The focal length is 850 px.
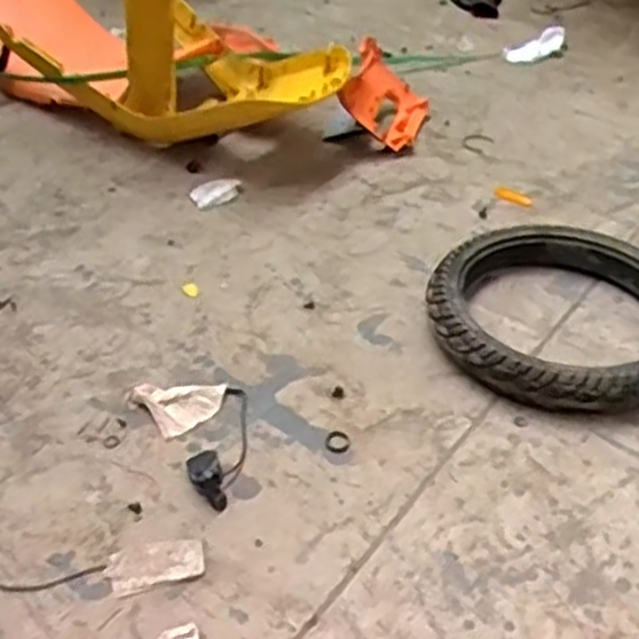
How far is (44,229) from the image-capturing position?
1329 millimetres

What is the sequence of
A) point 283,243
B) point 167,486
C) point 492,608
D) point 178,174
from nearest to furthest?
1. point 492,608
2. point 167,486
3. point 283,243
4. point 178,174

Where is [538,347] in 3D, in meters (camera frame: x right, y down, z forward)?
(0.301, 0.038, 1.176)

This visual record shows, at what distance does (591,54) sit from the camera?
75.05 inches

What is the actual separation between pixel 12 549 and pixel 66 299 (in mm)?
397

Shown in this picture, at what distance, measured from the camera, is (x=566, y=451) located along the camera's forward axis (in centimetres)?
103.5

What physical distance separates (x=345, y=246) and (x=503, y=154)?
0.420 m

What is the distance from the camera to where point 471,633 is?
0.855 meters

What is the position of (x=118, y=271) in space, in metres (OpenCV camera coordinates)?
(-0.296, -0.070, 1.245)

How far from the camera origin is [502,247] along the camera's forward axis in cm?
127.1

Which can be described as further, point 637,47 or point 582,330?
point 637,47

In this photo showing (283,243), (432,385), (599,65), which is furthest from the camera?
(599,65)

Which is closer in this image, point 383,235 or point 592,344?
point 592,344

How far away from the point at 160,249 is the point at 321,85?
405 millimetres

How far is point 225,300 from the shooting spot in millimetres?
1216

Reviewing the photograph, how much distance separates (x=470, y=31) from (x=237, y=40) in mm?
574

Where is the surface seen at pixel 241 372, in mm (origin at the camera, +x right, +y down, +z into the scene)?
(-104, 70, 1121)

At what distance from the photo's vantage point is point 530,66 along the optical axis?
1857 millimetres

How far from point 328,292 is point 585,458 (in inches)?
17.08

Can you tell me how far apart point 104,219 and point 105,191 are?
0.059 m

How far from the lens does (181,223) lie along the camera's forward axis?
4.489 feet

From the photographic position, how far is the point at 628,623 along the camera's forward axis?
0.863 metres

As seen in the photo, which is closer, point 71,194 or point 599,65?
point 71,194
